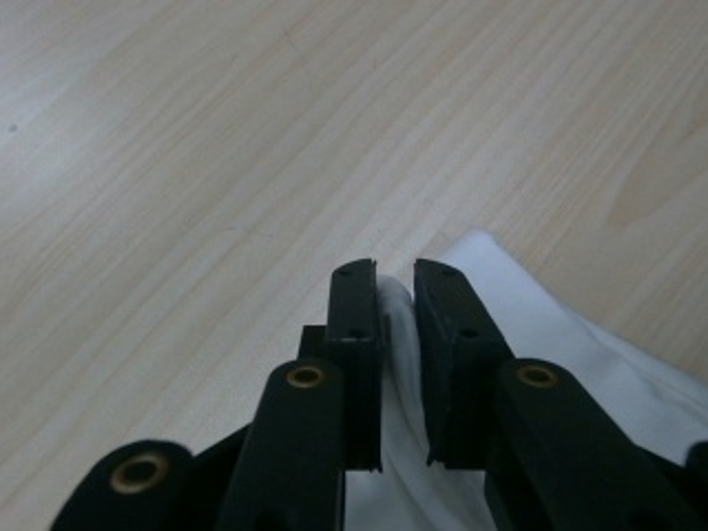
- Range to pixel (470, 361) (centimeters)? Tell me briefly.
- About 7.6 centimeters from the camera.
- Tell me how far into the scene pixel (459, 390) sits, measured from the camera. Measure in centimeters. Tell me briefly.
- Close to 7.7 centimeters.
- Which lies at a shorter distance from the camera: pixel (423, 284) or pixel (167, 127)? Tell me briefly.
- Looks like pixel (423, 284).
